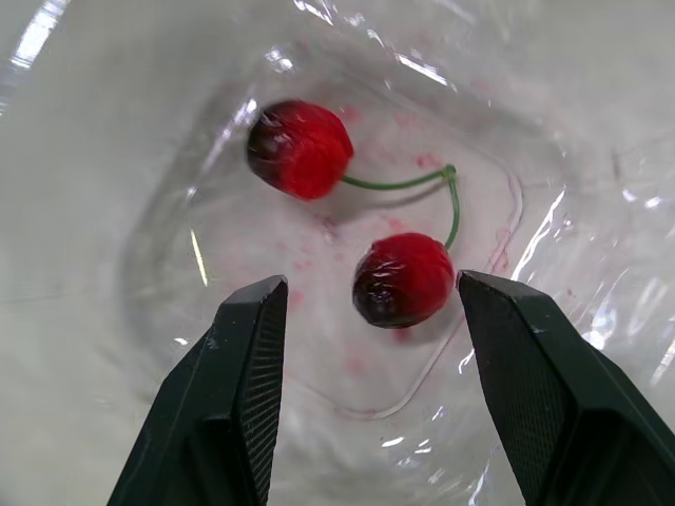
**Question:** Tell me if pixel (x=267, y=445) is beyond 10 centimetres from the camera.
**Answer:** No.

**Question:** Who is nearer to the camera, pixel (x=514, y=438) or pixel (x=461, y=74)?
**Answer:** Pixel (x=514, y=438).

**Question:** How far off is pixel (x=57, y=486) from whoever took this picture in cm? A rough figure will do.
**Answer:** Roughly 15 centimetres.

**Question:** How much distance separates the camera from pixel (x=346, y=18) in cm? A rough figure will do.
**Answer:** Roughly 14 centimetres.

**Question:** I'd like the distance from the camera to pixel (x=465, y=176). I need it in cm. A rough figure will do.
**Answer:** Roughly 14 centimetres.

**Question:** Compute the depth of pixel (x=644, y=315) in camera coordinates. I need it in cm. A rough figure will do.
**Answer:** Roughly 13 centimetres.

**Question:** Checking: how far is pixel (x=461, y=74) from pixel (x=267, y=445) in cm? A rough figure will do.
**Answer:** Roughly 12 centimetres.

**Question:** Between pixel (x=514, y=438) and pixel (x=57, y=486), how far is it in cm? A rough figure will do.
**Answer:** Roughly 16 centimetres.

